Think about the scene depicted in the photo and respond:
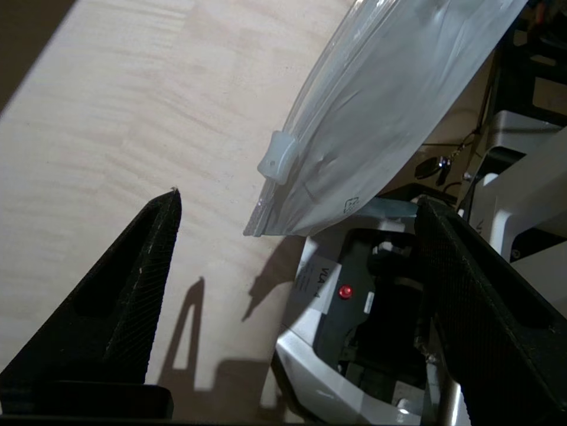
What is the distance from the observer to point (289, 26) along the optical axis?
294mm

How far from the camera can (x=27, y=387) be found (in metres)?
0.061

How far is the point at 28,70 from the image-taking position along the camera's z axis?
0.256 metres

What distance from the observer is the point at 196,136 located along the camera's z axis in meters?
0.253

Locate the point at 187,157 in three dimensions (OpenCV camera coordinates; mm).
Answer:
(-62, -36, 248)

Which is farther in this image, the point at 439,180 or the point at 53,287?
the point at 439,180

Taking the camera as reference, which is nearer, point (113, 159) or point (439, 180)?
point (113, 159)

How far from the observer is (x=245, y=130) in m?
0.259

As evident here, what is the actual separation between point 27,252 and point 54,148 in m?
0.068

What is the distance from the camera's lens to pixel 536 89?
1.589 feet

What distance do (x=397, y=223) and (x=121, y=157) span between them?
2.221ft

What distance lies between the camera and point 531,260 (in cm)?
29.6

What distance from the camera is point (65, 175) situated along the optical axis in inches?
9.20

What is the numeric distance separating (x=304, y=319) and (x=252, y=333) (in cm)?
53.1

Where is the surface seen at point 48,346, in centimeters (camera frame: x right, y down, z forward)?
(-4.3, 2.5, 6.9)

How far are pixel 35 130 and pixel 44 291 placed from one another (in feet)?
0.348

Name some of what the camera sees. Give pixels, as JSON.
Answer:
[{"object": "small white slider", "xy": [276, 157]}]

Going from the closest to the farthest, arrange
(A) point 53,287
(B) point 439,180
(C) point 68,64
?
(A) point 53,287, (C) point 68,64, (B) point 439,180
